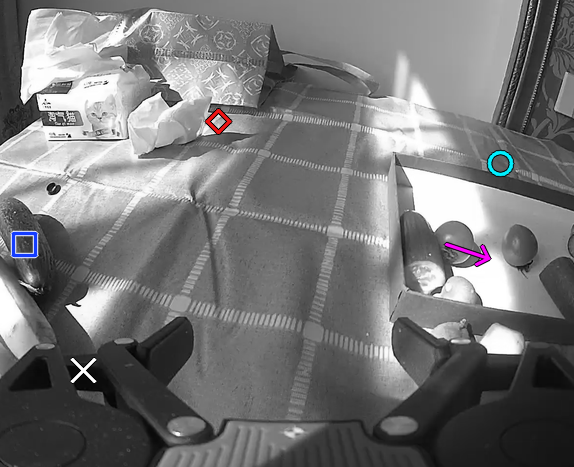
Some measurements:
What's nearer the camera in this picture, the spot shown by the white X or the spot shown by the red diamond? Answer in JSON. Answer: {"result": "spot shown by the white X"}
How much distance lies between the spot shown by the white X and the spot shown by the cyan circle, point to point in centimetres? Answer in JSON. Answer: {"result_cm": 52.3}
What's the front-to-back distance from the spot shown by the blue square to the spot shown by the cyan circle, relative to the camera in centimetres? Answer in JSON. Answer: {"result_cm": 22.2}
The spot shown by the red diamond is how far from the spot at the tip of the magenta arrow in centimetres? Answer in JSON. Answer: {"result_cm": 35.3}
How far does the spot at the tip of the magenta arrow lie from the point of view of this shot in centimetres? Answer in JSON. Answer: {"result_cm": 28.1}
